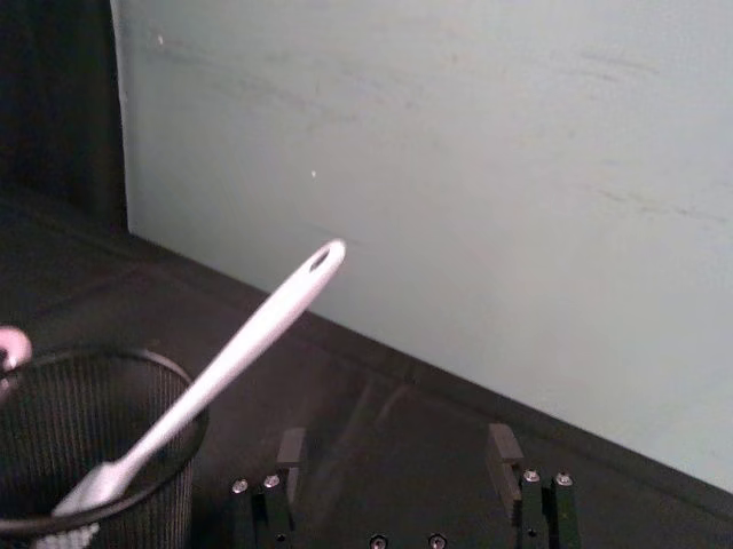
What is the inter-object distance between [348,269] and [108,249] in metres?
0.394

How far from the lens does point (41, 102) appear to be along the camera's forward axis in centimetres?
77.5

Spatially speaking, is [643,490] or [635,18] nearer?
[643,490]

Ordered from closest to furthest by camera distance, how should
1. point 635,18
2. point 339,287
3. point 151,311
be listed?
point 151,311
point 635,18
point 339,287

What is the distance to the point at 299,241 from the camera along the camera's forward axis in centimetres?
79.7

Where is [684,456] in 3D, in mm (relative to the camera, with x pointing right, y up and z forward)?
(487, -279, 684)

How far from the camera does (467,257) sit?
0.691 metres

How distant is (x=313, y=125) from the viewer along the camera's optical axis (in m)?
0.706

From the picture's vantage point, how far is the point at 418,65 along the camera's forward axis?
615mm

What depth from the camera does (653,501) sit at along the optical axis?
0.319 meters

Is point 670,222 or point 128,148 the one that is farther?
point 128,148

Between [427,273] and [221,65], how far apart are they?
47.8 centimetres

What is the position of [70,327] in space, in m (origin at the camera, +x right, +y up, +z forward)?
(-0.240, -0.043, 0.362)

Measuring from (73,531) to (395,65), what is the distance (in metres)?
0.628

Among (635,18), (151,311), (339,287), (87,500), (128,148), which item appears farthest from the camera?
(128,148)

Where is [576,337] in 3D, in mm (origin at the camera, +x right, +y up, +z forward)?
(316, -95, 674)

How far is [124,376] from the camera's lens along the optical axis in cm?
20.5

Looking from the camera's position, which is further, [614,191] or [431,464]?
[614,191]

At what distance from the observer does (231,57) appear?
2.358ft

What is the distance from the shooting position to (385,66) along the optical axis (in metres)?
0.632

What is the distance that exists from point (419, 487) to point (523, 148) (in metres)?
0.470

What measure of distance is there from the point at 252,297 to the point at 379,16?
0.432 m

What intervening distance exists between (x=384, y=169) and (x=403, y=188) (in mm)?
41
